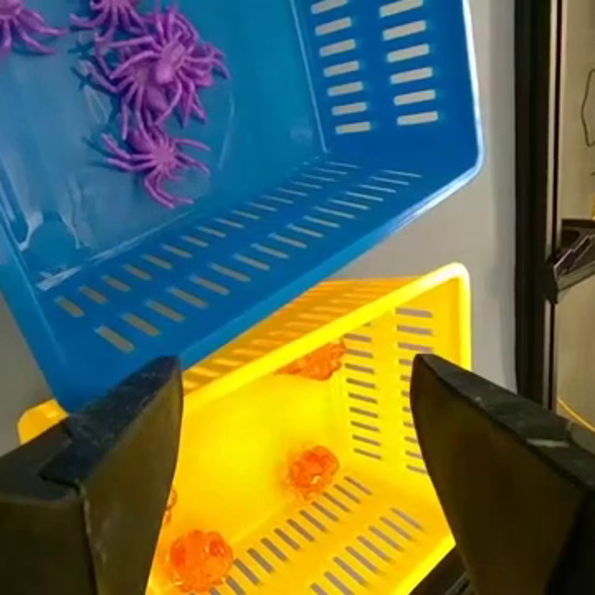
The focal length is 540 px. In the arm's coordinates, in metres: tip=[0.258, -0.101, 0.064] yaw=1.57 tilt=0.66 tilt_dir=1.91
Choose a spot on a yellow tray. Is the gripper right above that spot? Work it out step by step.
Yellow tray: pixel (384, 432)
Spot straight below the gripper: (242, 365)
Offset right in the image ≈ 0.102 m
Offset up in the image ≈ -0.056 m
Image right, in the arm's axes = (cos(yaw), sin(yaw)) = (cos(1.57), sin(1.57)) = (0.001, 1.000)
Image up, in the arm's axes = (-sin(yaw), cos(yaw)) = (-1.000, 0.001)
Move = offset right * image right + offset up * image up = 0.102 * (0.001, 1.000) + (-0.056) * (-1.000, 0.001) = (0.056, 0.102) m
Target = tip + move = (0.258, -0.101) + (0.056, 0.102) = (0.314, 0.001) m
Distance to move = sqrt(0.056^2 + 0.102^2) = 0.116 m
Lined up (within 0.02 m)? 0.116 >= 0.02, so no
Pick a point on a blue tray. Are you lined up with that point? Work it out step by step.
Blue tray: pixel (268, 199)
Spot straight below the gripper: (242, 365)
Offset right in the image ≈ 0.044 m
Offset up in the image ≈ 0.040 m
Image right, in the arm's axes = (cos(yaw), sin(yaw)) = (cos(1.57), sin(1.57)) = (0.001, 1.000)
Image up, in the arm's axes = (-sin(yaw), cos(yaw)) = (-1.000, 0.001)
Move = offset right * image right + offset up * image up = 0.044 * (0.001, 1.000) + 0.040 * (-1.000, 0.001) = (-0.040, 0.044) m
Target = tip + move = (0.258, -0.101) + (-0.040, 0.044) = (0.218, -0.057) m
Distance to move = sqrt((-0.040)^2 + 0.044^2) = 0.059 m
Lined up (within 0.02 m)? 0.059 >= 0.02, so no
